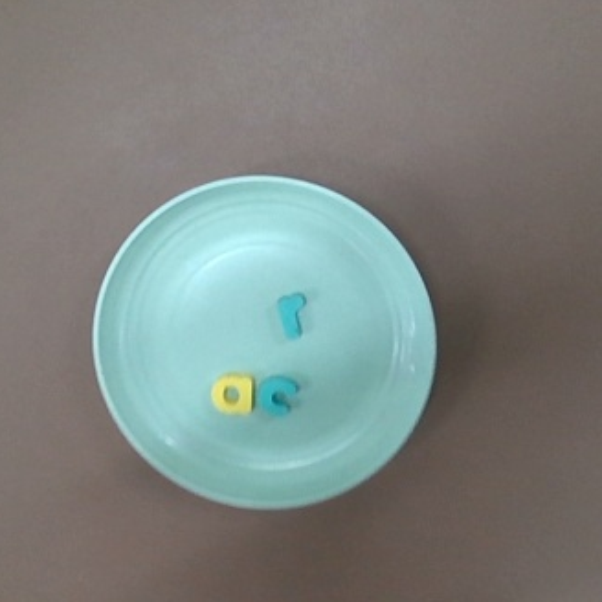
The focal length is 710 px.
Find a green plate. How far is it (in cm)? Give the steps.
Location: (256, 279)
Edge pixels: (94, 342), (434, 342)
Span in the image = 434 − 94 = 340 px
Physical span ≈ 19.6 cm
Distance from the camera = focal length × physical span / span in the image = 710 × 19.6 / 340 = 40.9 cm
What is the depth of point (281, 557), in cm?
48.3
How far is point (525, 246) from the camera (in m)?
0.413
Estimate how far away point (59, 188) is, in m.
0.409
